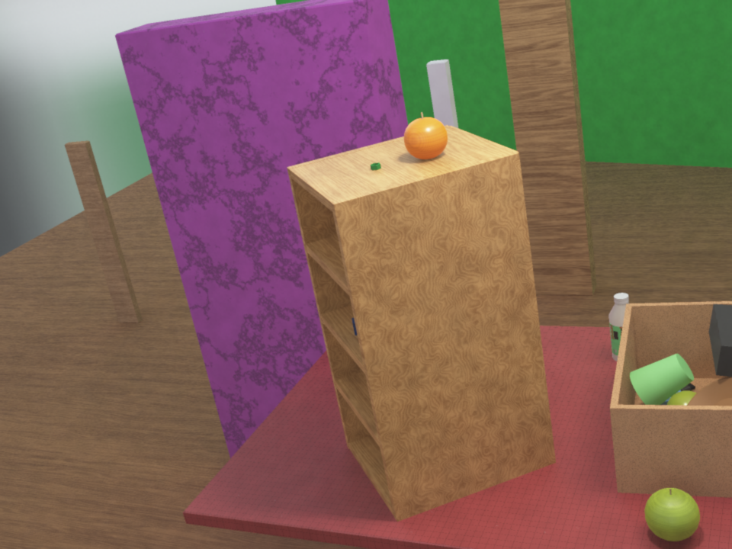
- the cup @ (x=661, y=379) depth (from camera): 1.72 metres
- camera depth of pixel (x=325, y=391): 2.14 metres
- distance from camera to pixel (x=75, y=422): 3.67 metres
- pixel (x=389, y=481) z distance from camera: 1.62 metres
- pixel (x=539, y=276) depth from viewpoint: 3.95 metres
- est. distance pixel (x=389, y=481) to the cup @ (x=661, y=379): 0.54 metres
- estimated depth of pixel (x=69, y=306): 4.88 metres
